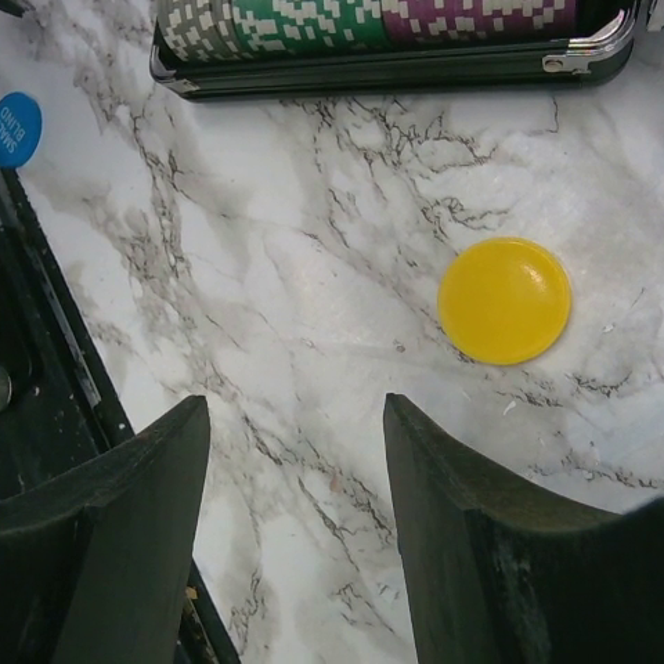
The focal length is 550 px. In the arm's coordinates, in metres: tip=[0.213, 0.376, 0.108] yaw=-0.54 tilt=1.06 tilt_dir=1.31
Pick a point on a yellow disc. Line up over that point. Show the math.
Yellow disc: at (505, 293)
Spot straight below the gripper: (398, 403)
Error right in the image ≈ 0.046 m
Error up in the image ≈ 0.042 m
Image right, in the arm's axes = (cos(yaw), sin(yaw)) = (cos(-0.54), sin(-0.54)) = (0.858, -0.514)
Image up, in the arm's axes = (-sin(yaw), cos(yaw)) = (0.514, 0.858)
Move = error right * image right + error up * image up = 0.046 * (0.858, -0.514) + 0.042 * (0.514, 0.858) = (0.061, 0.012) m
Target = tip + move = (0.213, 0.376) + (0.061, 0.012) = (0.274, 0.388) m
Length of the move = sqrt(0.061^2 + 0.012^2) = 0.062 m
Already lined up (within 0.02 m)? 0.062 >= 0.02, so no
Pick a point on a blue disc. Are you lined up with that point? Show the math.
Blue disc: at (14, 130)
Spot straight below the gripper: (398, 403)
Error right in the image ≈ -0.252 m
Error up in the image ≈ 0.180 m
Image right, in the arm's axes = (cos(yaw), sin(yaw)) = (cos(-0.54), sin(-0.54)) = (0.858, -0.514)
Image up, in the arm's axes = (-sin(yaw), cos(yaw)) = (0.514, 0.858)
Move = error right * image right + error up * image up = -0.252 * (0.858, -0.514) + 0.180 * (0.514, 0.858) = (-0.124, 0.284) m
Target = tip + move = (0.213, 0.376) + (-0.124, 0.284) = (0.089, 0.660) m
Length of the move = sqrt((-0.124)^2 + 0.284^2) = 0.310 m
Lined up (within 0.02 m)? 0.310 >= 0.02, so no
